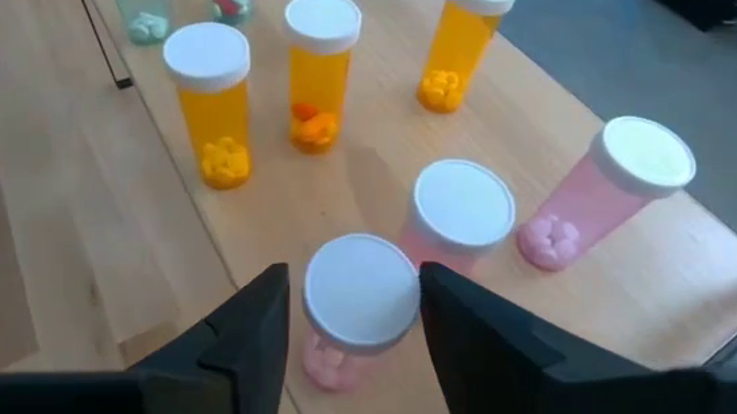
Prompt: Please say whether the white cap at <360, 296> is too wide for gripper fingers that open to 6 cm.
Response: no

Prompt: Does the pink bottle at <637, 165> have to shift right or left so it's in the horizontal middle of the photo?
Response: left

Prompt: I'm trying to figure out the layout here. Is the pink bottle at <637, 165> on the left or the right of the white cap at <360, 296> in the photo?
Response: right

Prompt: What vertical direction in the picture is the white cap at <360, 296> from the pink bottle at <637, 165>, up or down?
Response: down

